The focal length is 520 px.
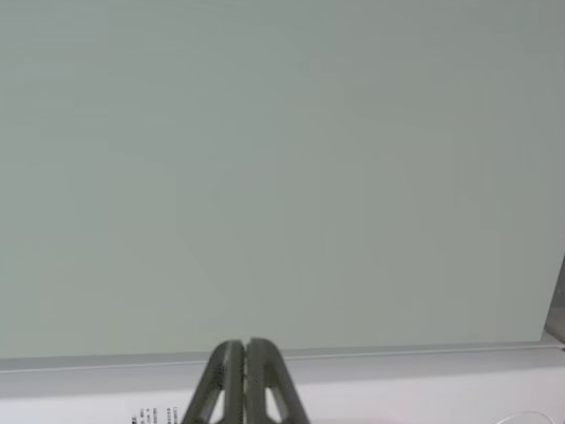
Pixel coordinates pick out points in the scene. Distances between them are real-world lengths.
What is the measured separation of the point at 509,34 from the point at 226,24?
9.86 inches

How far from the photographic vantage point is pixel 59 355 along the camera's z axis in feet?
1.55

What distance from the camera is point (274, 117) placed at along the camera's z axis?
47.2 centimetres

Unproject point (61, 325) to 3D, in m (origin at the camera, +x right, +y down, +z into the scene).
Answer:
(-0.210, 0.106, 0.466)

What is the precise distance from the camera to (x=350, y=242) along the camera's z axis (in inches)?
20.13

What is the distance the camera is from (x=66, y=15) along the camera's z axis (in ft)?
1.39

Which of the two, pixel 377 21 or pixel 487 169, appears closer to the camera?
pixel 377 21

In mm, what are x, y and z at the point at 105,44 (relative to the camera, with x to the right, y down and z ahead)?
(-142, -131, 433)

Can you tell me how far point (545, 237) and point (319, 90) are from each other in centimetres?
28.4

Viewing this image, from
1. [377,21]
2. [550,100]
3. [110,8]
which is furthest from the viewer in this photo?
[550,100]

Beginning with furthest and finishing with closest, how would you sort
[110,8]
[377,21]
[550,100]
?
1. [550,100]
2. [377,21]
3. [110,8]

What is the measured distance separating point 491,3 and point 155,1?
28.5 cm

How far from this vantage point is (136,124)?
449 mm

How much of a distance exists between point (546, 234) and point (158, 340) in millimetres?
412

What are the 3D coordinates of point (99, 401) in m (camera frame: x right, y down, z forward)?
(-0.182, 0.186, 0.477)

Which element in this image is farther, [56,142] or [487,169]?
[487,169]

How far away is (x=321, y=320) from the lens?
522mm

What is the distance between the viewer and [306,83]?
47.3cm

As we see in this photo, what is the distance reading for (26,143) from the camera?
1.419 ft

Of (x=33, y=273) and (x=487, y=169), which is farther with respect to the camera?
(x=487, y=169)

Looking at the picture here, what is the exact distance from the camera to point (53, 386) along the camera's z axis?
47.3 cm

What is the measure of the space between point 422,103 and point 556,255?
225mm

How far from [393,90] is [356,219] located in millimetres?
117
